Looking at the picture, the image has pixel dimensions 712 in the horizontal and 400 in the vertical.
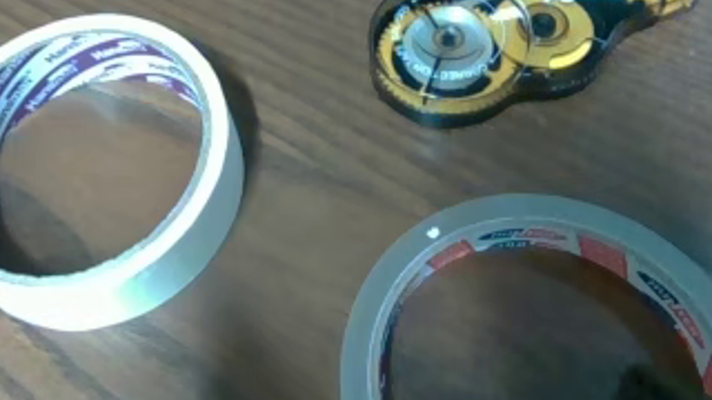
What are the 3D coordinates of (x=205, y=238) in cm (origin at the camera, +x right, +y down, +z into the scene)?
(-4.0, 1.0, 19.1)

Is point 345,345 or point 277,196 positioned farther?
point 277,196

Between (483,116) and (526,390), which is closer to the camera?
(526,390)

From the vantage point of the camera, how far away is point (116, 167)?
0.700ft

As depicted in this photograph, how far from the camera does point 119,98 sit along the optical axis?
22.5cm

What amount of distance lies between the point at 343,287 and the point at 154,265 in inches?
1.98

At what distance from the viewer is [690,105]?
0.704 ft

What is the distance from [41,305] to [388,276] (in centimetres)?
8.9

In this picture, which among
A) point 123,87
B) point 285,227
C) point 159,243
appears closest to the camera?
point 159,243

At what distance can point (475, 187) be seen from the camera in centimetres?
20.6

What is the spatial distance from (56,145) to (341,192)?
0.300 feet

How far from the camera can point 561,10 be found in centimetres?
21.6

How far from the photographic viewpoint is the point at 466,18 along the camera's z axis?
0.712 feet

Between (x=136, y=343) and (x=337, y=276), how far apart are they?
0.185 feet

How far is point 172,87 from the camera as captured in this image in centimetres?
22.4

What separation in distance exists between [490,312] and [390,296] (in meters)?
0.026

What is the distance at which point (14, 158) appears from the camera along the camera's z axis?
0.709ft

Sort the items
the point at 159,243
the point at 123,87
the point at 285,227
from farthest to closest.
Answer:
the point at 123,87 → the point at 285,227 → the point at 159,243

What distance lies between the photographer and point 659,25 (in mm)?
227

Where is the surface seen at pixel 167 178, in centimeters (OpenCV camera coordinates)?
(-5.6, -0.6, 21.1)

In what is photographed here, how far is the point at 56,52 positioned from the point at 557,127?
0.497ft

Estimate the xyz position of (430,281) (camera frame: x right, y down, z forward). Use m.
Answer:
(0.019, 0.021, 0.195)
